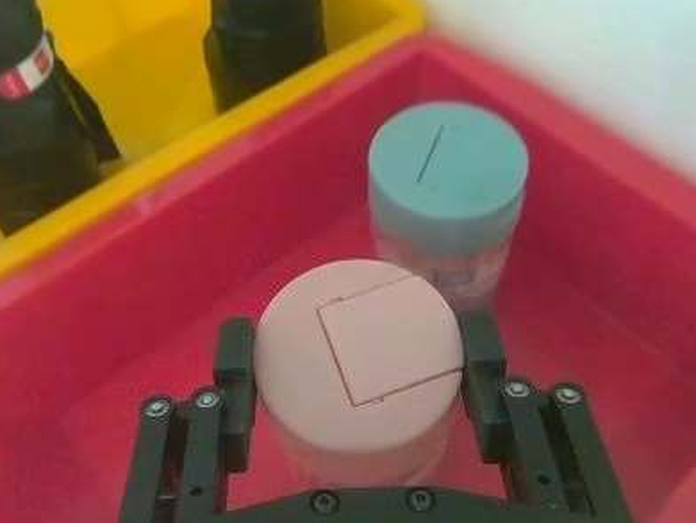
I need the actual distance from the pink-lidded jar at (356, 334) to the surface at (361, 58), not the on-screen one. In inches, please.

5.7 inches

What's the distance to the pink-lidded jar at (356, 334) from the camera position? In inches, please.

6.4 inches

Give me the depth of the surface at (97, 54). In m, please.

0.371 meters

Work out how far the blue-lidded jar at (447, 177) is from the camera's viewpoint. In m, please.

0.212 meters

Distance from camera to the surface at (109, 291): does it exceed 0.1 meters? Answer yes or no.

yes

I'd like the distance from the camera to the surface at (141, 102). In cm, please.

35.4 centimeters

